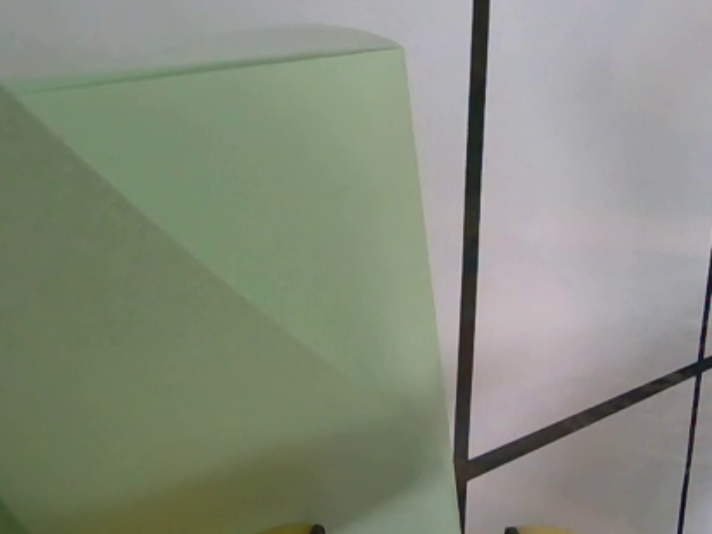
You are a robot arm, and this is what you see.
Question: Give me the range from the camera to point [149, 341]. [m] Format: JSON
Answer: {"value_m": 0.076}

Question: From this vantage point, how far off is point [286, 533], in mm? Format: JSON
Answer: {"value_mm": 84}

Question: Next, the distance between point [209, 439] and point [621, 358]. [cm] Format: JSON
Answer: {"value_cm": 10.2}

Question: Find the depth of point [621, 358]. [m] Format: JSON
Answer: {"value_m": 0.149}

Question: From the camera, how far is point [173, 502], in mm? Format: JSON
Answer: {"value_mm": 81}

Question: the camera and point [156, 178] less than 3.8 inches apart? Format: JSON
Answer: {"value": true}

